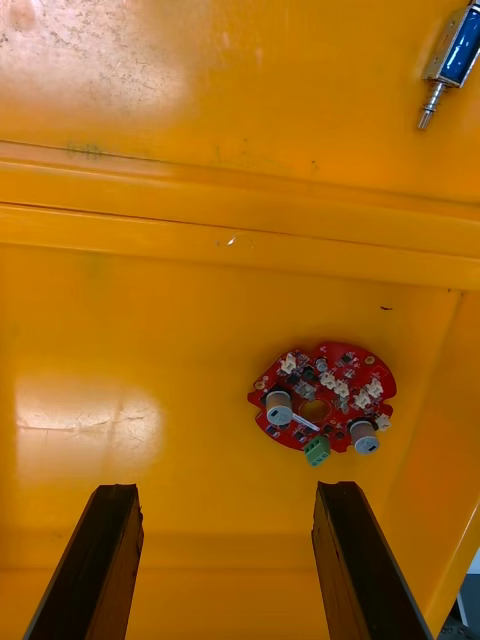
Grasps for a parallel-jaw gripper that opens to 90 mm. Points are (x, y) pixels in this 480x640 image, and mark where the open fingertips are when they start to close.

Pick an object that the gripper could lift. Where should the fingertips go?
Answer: [[249, 417], [357, 328]]

